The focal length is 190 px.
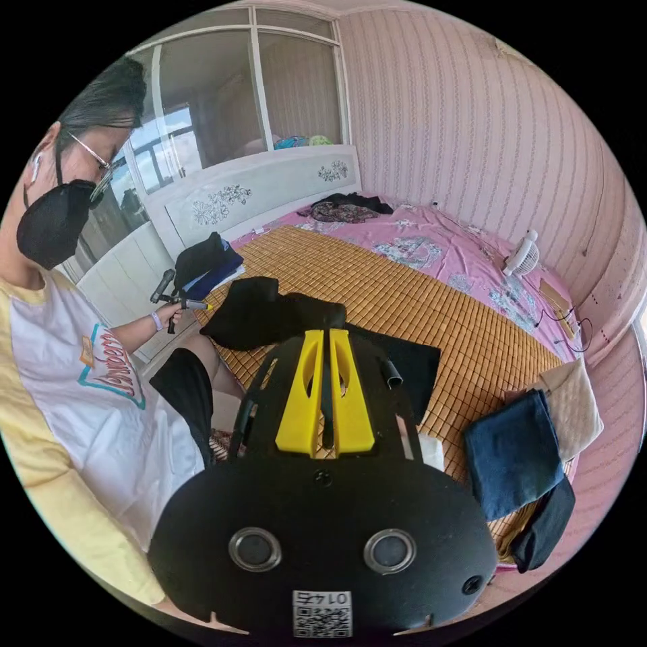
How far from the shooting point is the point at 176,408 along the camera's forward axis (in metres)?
0.355

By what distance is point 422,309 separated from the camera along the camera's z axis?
656 millimetres

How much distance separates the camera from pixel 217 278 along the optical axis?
0.820 meters

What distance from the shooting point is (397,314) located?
2.138ft

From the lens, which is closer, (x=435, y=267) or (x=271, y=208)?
(x=435, y=267)

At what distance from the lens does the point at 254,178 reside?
1.015m

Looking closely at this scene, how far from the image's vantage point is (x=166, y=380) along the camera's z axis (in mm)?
415

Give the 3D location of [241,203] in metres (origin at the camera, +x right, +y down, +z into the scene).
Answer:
(-0.567, -0.861, 1.060)

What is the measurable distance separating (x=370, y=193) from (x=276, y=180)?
1.008 m

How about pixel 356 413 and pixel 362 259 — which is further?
pixel 362 259

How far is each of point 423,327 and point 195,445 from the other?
2.460 ft

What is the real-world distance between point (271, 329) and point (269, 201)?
43.77 inches

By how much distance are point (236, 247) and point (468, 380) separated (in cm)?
138.7

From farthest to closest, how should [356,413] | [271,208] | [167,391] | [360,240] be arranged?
[271,208] → [360,240] → [167,391] → [356,413]

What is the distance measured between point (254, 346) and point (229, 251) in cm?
50.9

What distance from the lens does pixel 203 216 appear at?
933 mm

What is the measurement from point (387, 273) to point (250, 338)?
63.2 centimetres

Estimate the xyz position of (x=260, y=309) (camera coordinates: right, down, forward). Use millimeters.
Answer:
(-245, -74, 701)

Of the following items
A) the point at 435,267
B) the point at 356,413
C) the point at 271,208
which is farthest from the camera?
the point at 271,208

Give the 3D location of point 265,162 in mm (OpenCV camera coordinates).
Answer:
(-420, -1177, 998)

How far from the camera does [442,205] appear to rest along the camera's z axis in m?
1.291

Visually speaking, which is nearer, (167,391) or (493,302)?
(167,391)

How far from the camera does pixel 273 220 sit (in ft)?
4.210
